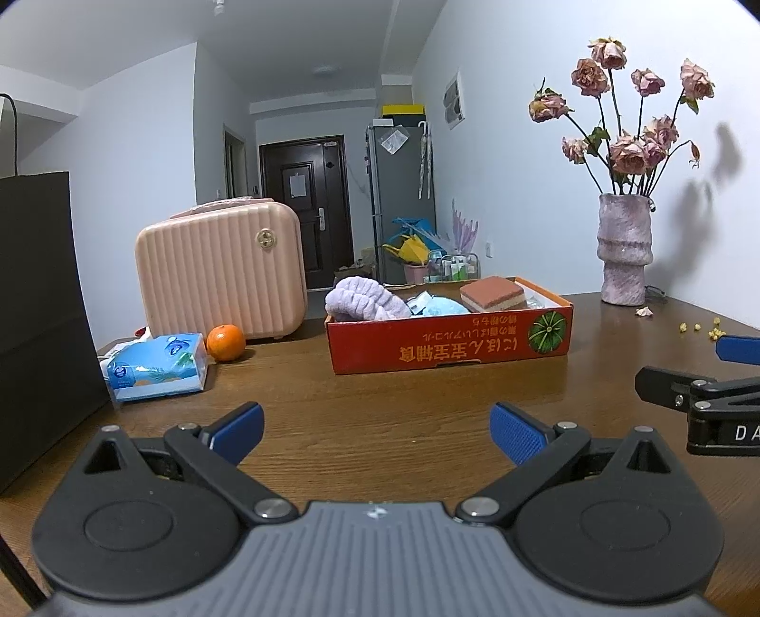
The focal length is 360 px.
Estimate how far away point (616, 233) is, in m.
0.614
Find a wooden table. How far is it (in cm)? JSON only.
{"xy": [380, 394], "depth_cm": 40.2}
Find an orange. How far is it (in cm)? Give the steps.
Location: (226, 343)
Opposite edges: (221, 324), (229, 362)
Size in pixels = sqrt((229 - 221)^2 + (362 - 324)^2) = 39 px
Real size: about 6.0 cm
Depth = focal length * real size / size in pixels = 360 * 6.0 / 39 = 55.4 cm
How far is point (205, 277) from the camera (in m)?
0.557
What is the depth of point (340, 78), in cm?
358.4
